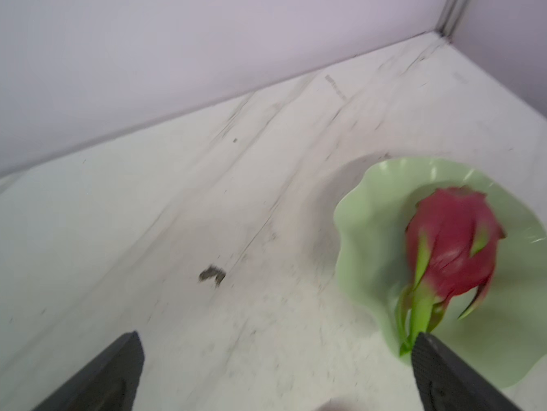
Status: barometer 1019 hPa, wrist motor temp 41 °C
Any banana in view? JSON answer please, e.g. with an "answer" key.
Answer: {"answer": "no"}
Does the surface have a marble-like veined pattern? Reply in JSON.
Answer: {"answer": "yes"}
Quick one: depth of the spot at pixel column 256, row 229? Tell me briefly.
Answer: Looks like 14.5 in.
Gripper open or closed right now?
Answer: Open
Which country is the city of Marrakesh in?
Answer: Marrakesh is in Morocco.
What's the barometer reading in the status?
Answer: 1019 hPa
